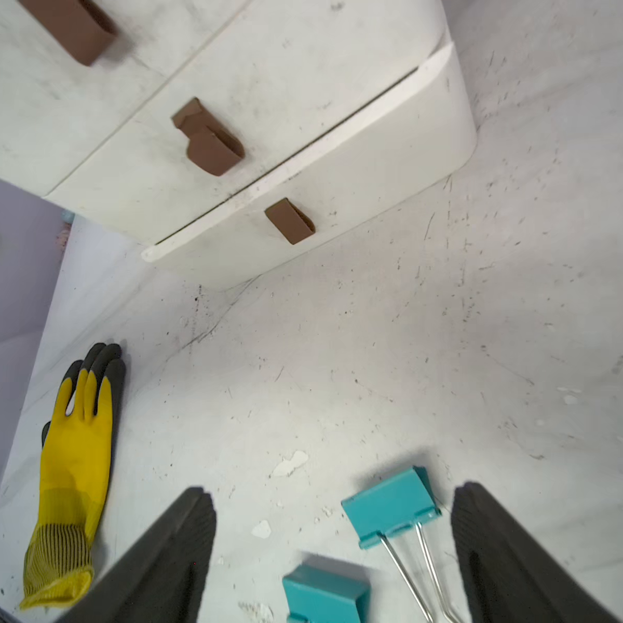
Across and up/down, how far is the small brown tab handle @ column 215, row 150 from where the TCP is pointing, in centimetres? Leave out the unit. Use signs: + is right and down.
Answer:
[-6.9, -7.2]
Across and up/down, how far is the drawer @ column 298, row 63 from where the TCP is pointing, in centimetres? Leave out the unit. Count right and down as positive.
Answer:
[-1.8, -11.2]
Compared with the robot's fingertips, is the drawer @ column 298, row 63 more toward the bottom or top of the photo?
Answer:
top
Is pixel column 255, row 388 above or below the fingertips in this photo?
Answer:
above
